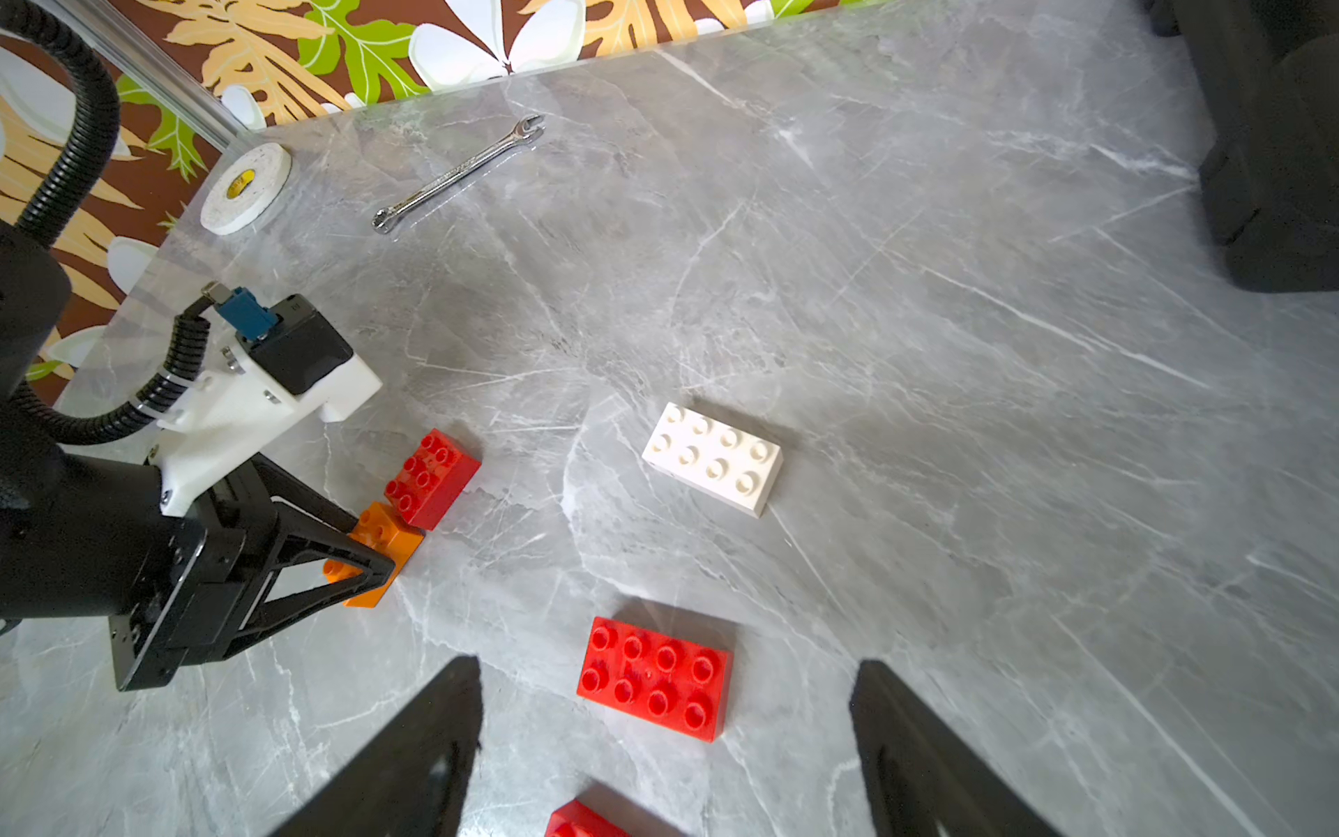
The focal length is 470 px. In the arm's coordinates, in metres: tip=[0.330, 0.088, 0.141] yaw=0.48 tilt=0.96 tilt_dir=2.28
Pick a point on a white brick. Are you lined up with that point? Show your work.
White brick: at (708, 455)
Spot straight below the gripper: (762, 676)
Error right in the picture ≈ -0.016 m
Error up in the picture ≈ 0.092 m
Picture right, in the arm's axes = (cos(yaw), sin(yaw)) = (cos(0.48), sin(0.48)) = (0.887, 0.462)
Picture up, in the arm's axes = (-sin(yaw), cos(yaw)) = (-0.462, 0.887)
Move = error right × picture right + error up × picture up = -0.016 × (0.887, 0.462) + 0.092 × (-0.462, 0.887) = (-0.057, 0.074) m
Target = tip + move = (0.330, 0.088) + (-0.057, 0.074) = (0.273, 0.162) m
Distance to move = √((-0.057)² + 0.074²) = 0.093 m
Lined up (within 0.02 m)? 0.093 ≥ 0.02, so no
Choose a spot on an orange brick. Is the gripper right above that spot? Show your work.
Orange brick: at (379, 530)
Spot straight below the gripper: (762, 676)
Error right in the picture ≈ -0.218 m
Error up in the picture ≈ 0.070 m
Picture right, in the arm's axes = (cos(yaw), sin(yaw)) = (cos(0.48), sin(0.48)) = (0.887, 0.462)
Picture up, in the arm's axes = (-sin(yaw), cos(yaw)) = (-0.462, 0.887)
Move = error right × picture right + error up × picture up = -0.218 × (0.887, 0.462) + 0.070 × (-0.462, 0.887) = (-0.226, -0.039) m
Target = tip + move = (0.330, 0.088) + (-0.226, -0.039) = (0.104, 0.049) m
Distance to move = √((-0.226)² + (-0.039)²) = 0.229 m
Lined up (within 0.02 m)? 0.229 ≥ 0.02, so no
